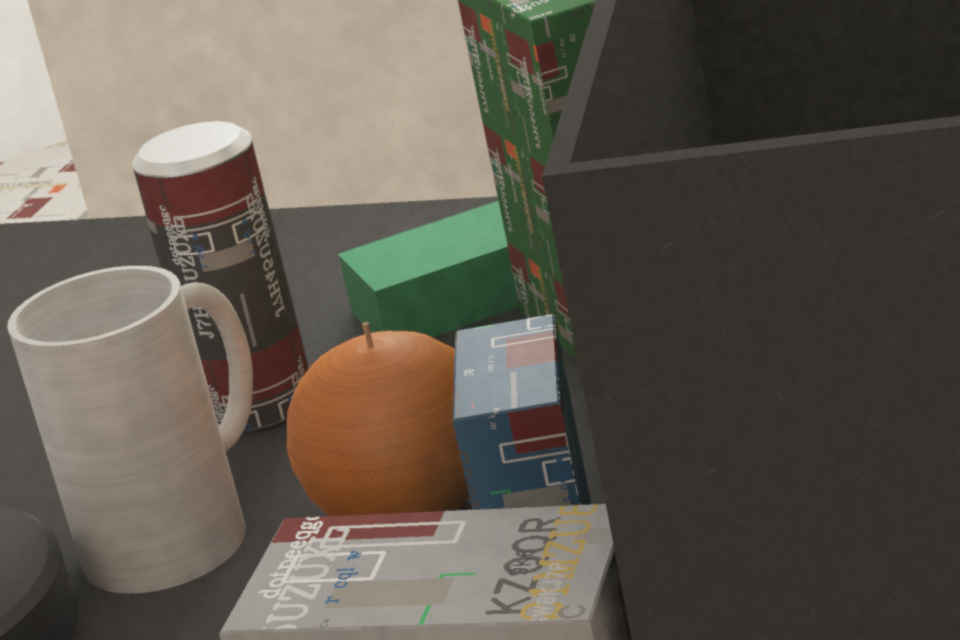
i need the depth for the mug at column 136, row 422
~90.2cm.

Please give distance of the mug at column 136, row 422 from the can at column 226, row 255.
~12.2cm.

What is the distance between the point at column 313, row 563 and the block at column 433, row 275, measured point to point?
~32.7cm.

What is the distance between the camera and the can at column 226, row 255?
~100.0cm.

Of the two, the block at column 433, row 275 and the point at column 313, row 563, which one is farther back?
The block at column 433, row 275.

From the camera, how far is the point at column 471, row 461?
~82.1cm.

I'm trying to tell which is farther from the camera, the point at column 894, row 387 or the point at column 299, row 317.
The point at column 299, row 317.

Calculate the distance from the point at column 87, row 428 to the point at column 471, row 461.
~17.0cm.

